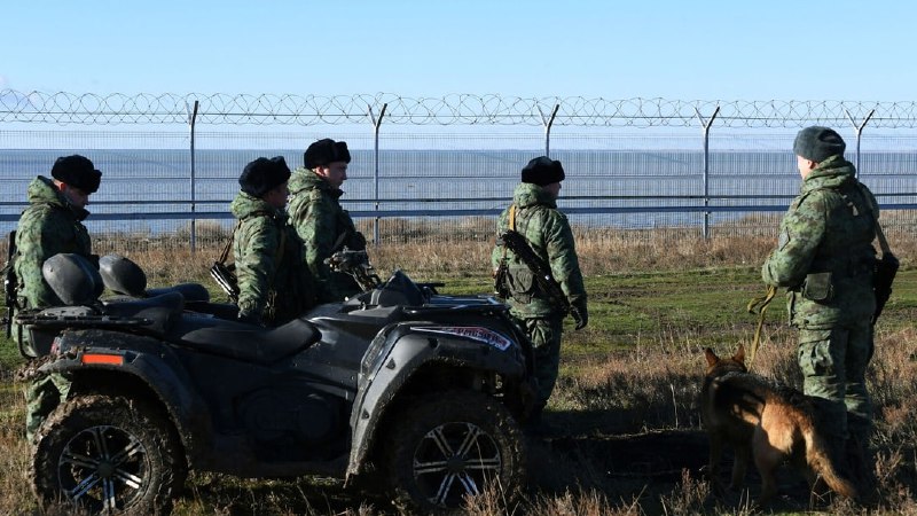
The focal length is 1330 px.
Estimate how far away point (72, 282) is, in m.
6.176
